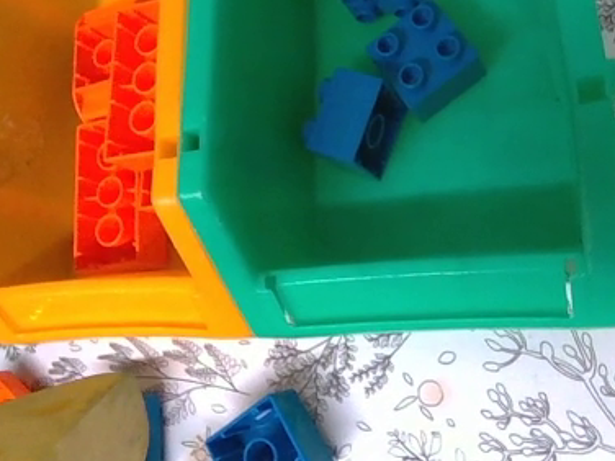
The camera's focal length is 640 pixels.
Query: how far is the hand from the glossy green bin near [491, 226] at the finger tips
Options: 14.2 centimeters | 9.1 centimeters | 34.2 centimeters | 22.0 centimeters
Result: 14.2 centimeters
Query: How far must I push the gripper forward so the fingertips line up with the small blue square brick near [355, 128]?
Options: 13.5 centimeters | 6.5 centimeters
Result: 13.5 centimeters
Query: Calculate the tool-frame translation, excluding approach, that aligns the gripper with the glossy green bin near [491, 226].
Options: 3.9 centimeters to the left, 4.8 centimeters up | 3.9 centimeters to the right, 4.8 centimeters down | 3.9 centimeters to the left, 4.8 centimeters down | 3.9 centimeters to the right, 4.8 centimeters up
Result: 3.9 centimeters to the right, 4.8 centimeters down
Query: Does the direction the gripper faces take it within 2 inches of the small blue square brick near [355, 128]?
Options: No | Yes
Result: Yes
